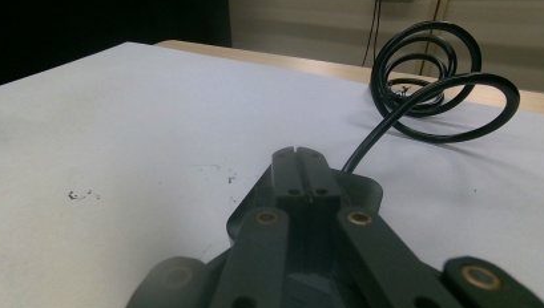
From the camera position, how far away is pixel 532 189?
20.6 cm

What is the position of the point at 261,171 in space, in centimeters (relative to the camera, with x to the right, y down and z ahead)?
(-0.9, 1.5, 24.1)

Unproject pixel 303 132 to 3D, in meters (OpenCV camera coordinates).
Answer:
(0.031, -0.021, 0.283)

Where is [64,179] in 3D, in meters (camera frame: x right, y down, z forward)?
(-0.182, 0.023, 0.250)

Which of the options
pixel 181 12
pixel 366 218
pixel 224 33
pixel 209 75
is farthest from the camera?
pixel 224 33

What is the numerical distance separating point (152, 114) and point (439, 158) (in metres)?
0.297

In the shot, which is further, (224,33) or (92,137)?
(224,33)

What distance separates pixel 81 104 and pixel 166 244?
28.4cm

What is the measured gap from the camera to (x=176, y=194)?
0.226 m

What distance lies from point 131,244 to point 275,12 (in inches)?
60.31

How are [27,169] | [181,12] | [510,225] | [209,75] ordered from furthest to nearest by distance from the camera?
[181,12] > [209,75] > [27,169] > [510,225]

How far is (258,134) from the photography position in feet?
0.931

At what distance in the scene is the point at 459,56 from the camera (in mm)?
1191

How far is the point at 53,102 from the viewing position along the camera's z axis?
0.380m

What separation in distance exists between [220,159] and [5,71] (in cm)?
76.3

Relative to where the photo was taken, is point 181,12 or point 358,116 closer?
point 358,116

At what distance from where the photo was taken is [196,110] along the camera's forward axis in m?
0.333

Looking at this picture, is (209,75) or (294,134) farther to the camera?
(209,75)

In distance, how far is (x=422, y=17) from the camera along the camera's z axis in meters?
1.189

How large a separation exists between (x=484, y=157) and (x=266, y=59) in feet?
1.174

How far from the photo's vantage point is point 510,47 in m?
1.097

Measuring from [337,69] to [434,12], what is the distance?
1.006 meters

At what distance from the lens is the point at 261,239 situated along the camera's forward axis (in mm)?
62
